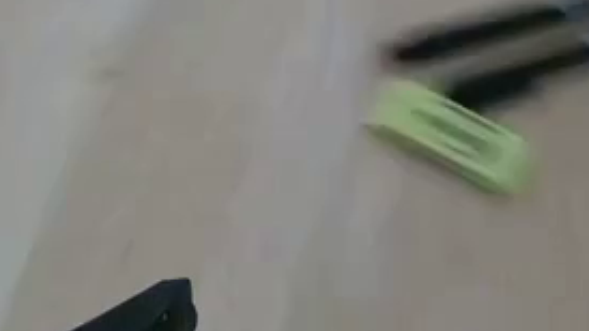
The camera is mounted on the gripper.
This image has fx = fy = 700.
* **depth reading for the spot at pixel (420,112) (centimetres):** 22.4
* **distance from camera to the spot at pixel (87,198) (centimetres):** 20.3
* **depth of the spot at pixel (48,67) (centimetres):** 22.0
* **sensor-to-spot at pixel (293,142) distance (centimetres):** 21.7
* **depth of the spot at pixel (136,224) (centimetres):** 20.1
